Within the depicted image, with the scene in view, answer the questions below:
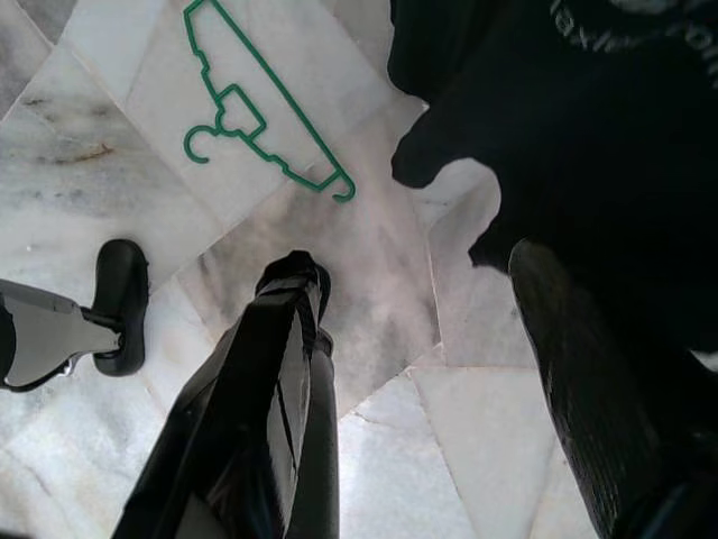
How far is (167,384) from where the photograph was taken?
65.3 centimetres

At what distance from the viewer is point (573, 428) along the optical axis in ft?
0.240

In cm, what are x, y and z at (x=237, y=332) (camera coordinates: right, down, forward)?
(-1.9, 1.1, 7.2)

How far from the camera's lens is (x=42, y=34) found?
0.614m

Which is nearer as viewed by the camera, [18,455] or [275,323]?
[275,323]

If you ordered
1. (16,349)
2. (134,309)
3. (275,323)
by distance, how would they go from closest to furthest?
(275,323) < (16,349) < (134,309)

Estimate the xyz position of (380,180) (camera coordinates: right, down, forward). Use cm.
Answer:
(3.0, -11.4, 62.6)

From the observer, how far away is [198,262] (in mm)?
638

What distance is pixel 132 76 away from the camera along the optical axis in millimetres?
615

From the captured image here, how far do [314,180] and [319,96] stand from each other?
0.113 metres

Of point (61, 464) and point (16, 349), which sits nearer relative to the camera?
point (16, 349)

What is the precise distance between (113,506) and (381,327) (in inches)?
19.01

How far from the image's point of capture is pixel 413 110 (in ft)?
2.022

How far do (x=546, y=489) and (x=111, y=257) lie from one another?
0.702 meters

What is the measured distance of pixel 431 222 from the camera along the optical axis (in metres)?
0.631

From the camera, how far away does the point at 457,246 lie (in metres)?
0.633

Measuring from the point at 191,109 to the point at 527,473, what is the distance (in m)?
0.704

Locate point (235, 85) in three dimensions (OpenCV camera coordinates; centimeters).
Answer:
(-16.8, -24.0, 61.4)

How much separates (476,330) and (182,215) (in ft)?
1.454

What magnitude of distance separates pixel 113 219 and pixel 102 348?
18.8 cm

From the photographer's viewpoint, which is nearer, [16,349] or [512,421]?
[16,349]

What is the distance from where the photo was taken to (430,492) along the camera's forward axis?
66.9cm

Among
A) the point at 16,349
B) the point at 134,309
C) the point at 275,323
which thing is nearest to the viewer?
the point at 275,323
